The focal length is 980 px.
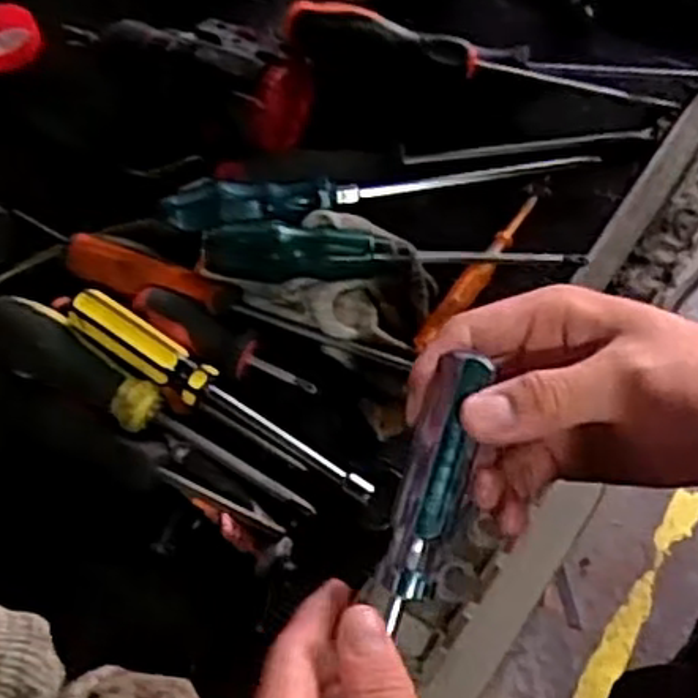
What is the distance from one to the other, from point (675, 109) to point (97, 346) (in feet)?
1.146

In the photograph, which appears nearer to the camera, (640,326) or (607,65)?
(640,326)

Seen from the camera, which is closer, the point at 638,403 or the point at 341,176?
the point at 638,403

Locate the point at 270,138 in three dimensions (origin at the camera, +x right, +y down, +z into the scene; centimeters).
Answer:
(-4.6, -12.4, 58.3)

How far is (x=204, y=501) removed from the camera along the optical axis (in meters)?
0.475

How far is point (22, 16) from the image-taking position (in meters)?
0.665

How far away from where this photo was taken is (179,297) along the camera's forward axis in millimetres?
522

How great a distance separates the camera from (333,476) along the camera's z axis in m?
0.480

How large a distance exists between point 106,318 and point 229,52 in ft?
0.583

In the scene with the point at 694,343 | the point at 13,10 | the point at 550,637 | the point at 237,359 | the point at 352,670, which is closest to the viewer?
the point at 352,670

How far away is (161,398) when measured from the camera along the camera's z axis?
1.612 feet

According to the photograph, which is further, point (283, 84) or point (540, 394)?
point (283, 84)

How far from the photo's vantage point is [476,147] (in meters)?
0.567

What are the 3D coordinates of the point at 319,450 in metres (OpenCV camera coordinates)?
(-0.014, 0.051, 0.485)

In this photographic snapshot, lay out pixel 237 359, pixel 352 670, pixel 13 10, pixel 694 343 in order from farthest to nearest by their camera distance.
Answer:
1. pixel 13 10
2. pixel 237 359
3. pixel 694 343
4. pixel 352 670

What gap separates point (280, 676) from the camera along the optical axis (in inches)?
12.13

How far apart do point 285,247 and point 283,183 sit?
54mm

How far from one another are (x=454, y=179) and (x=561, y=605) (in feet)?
3.319

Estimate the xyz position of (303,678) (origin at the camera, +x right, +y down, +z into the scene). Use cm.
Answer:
(-1.4, 10.5, 30.9)

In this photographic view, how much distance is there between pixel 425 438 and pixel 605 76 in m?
0.315

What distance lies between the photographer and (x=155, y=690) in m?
0.427

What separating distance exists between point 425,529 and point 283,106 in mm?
310

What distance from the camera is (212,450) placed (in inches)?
19.37
